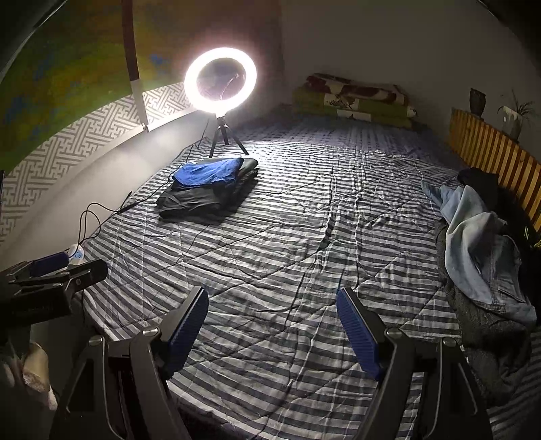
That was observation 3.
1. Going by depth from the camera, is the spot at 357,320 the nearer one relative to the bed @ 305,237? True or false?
True
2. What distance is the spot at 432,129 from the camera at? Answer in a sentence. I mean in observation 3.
Looking through the camera, the spot at 432,129 is about 114.4 cm away.
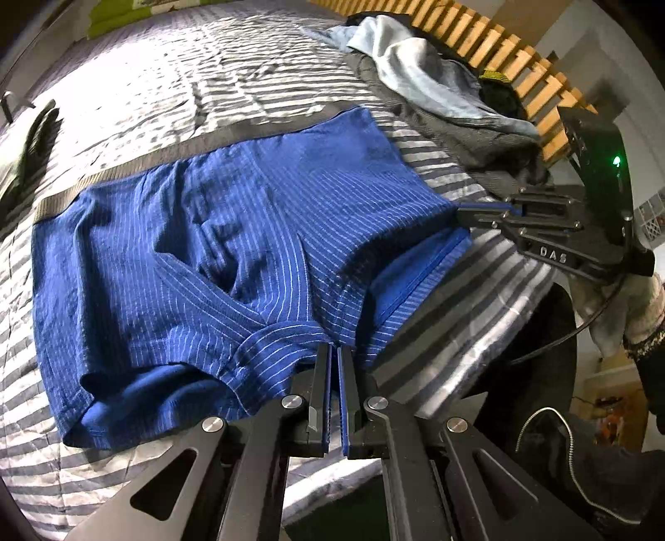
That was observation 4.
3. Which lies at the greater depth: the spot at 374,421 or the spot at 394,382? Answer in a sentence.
Of the spot at 374,421 and the spot at 394,382, the one farther from the camera is the spot at 394,382.
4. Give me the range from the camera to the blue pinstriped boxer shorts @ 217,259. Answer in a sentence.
The distance from the camera to the blue pinstriped boxer shorts @ 217,259 is 16.2 cm.
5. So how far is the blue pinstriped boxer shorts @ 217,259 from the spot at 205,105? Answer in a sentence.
The vector from the blue pinstriped boxer shorts @ 217,259 to the spot at 205,105 has a length of 22.3 cm.
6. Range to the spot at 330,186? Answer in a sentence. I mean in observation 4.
The spot at 330,186 has a depth from the camera of 20.3 cm.
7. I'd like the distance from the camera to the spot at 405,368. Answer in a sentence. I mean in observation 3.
Looking through the camera, the spot at 405,368 is about 5.2 cm away.
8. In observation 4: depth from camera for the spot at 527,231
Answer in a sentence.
The spot at 527,231 has a depth from the camera of 14.2 cm.
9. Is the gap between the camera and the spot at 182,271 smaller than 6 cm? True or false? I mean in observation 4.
False
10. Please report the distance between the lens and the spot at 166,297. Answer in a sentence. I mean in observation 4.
The z-distance from the camera to the spot at 166,297 is 14.4 cm.
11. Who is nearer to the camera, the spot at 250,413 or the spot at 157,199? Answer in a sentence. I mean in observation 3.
Of the spot at 250,413 and the spot at 157,199, the camera is closer to the spot at 250,413.
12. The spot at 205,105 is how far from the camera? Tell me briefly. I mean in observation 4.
The spot at 205,105 is at a depth of 22.7 cm.
